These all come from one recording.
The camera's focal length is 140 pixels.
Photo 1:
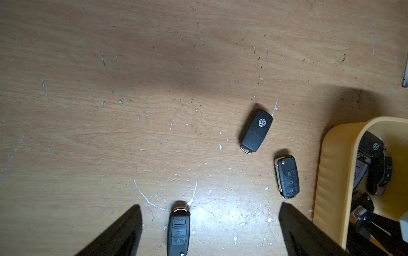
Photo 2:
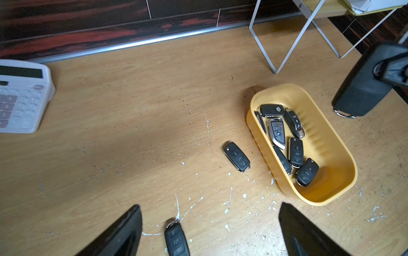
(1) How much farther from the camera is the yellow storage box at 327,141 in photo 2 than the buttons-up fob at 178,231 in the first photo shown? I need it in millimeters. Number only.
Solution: 120
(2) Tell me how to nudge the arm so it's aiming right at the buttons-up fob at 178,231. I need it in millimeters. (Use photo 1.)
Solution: left by 45, then down by 136
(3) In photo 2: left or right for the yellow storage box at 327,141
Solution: right
